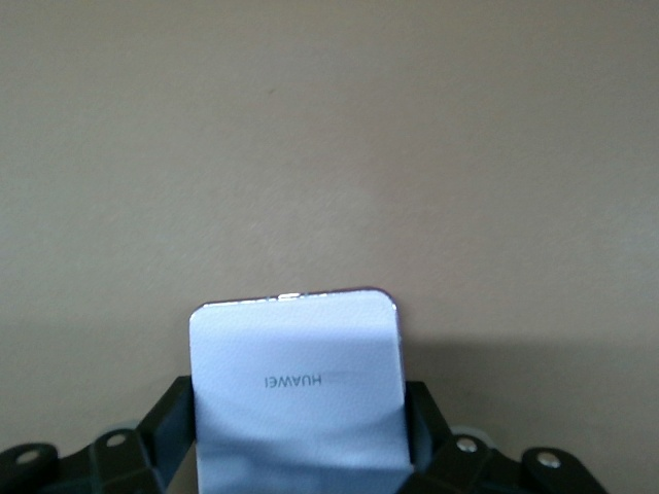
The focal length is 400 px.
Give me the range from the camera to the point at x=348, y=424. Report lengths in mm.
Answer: 136
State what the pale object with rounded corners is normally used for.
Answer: Making calls and using apps
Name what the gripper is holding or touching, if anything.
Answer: A white Huawei phone
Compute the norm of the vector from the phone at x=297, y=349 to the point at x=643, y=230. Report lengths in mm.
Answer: 142
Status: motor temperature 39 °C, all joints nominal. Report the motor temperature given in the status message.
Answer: 39 °C
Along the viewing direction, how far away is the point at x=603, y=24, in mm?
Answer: 167
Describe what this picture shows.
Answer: A white Huawei phone, with its logo upside down, sits between two black gripper fingers in front of a plain beige surface.
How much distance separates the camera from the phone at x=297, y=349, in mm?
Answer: 139
